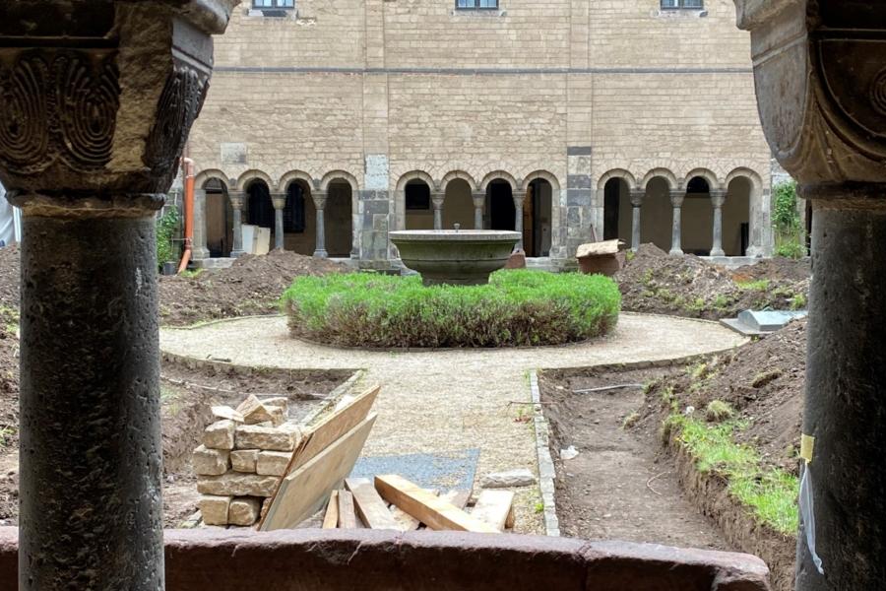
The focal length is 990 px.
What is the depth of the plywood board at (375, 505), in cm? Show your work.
Edges: (345, 480), (402, 529)
Actual size ≈ 35.9 cm
Apparent size = √((402 − 345)² + (529 − 480)²) = 75 px
Depth = focal length × actual size ÷ apparent size = 990 × 35.9 ÷ 75 = 473.9 cm
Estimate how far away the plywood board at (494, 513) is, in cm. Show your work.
Edges: (469, 511), (513, 511)
Actual size ≈ 21.8 cm
Apparent size = 513 − 469 = 44 px
Depth = focal length × actual size ÷ apparent size = 990 × 21.8 ÷ 44 = 490.5 cm
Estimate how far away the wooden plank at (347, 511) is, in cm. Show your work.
Edges: (345, 489), (346, 528)
Actual size ≈ 18.9 cm
Apparent size = √((346 − 345)² + (528 − 489)²) = 39 px
Depth = focal length × actual size ÷ apparent size = 990 × 18.9 ÷ 39 = 479.8 cm
